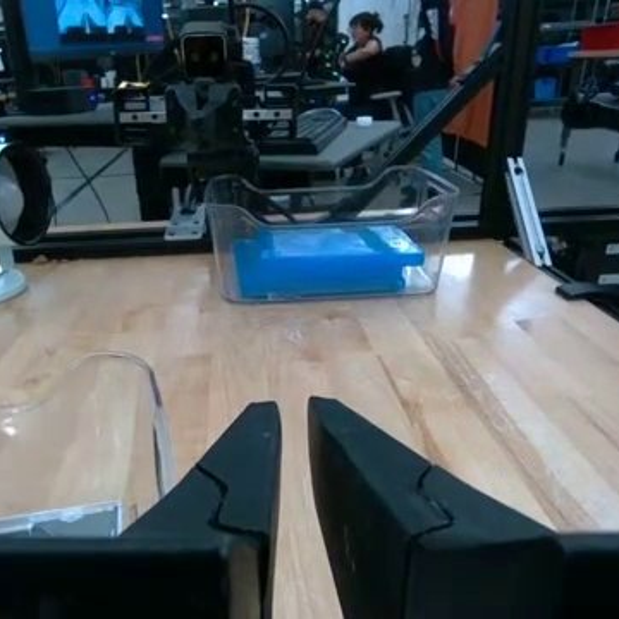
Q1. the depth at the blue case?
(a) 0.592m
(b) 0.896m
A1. a

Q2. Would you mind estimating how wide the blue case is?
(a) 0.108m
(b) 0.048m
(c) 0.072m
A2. c

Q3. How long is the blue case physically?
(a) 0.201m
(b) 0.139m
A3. a

